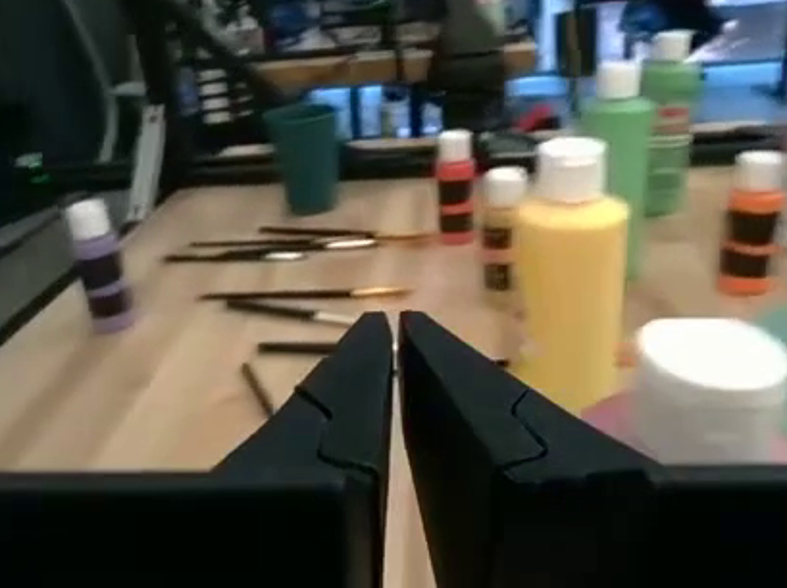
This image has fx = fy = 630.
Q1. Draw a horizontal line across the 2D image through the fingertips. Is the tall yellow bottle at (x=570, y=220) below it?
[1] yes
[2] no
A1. 2

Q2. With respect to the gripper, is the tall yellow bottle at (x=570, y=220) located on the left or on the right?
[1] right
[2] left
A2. 1

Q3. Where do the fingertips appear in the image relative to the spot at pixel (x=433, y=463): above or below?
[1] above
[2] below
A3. 1

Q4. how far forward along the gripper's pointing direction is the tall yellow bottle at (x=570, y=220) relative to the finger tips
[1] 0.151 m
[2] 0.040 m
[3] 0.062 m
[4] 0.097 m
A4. 1

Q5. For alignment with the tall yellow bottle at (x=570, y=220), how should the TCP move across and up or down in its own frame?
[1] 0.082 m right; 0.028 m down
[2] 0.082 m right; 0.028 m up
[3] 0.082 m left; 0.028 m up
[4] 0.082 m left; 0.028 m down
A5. 1

